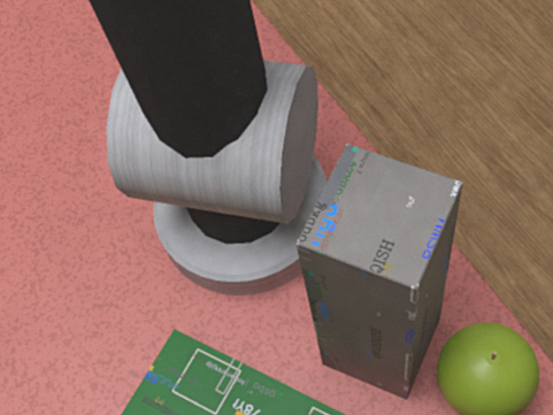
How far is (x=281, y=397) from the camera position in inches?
22.76

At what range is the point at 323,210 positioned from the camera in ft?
1.41

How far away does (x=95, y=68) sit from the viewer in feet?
2.52

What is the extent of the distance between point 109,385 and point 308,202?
207 millimetres

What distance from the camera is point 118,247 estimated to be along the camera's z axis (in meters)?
0.67

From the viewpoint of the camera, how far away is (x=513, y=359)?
52.3cm

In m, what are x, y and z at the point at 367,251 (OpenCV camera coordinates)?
(0.047, 0.023, 0.416)

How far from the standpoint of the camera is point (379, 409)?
1.903 ft

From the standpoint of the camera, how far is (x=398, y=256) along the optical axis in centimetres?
41.2

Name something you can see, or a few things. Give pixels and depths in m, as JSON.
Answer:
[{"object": "box", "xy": [378, 266], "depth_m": 0.411}]

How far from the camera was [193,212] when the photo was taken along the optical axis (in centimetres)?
59.9

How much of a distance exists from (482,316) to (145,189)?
26.9 centimetres

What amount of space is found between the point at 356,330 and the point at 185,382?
15.9 centimetres

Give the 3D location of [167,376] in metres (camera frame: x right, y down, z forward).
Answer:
(-0.081, 0.125, 0.596)
